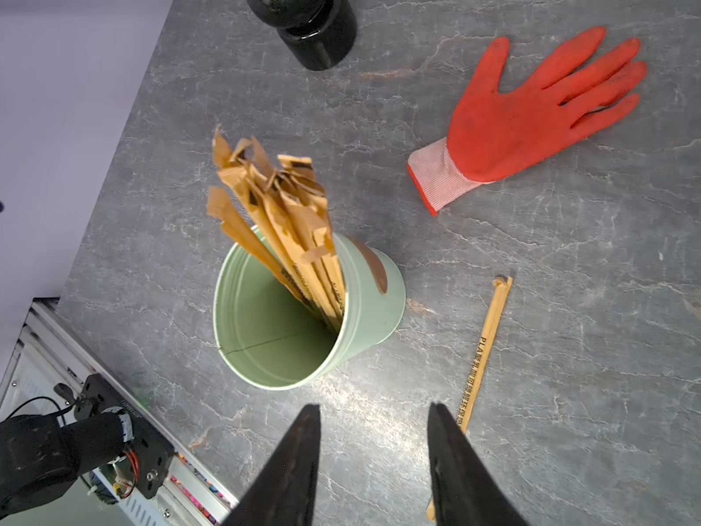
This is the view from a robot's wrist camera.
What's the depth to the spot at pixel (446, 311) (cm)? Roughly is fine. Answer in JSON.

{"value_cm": 30}

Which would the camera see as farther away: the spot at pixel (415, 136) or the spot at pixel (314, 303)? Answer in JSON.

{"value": "spot at pixel (415, 136)"}

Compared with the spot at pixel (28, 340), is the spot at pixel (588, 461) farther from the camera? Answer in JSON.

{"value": false}

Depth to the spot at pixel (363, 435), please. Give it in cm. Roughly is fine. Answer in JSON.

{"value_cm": 32}

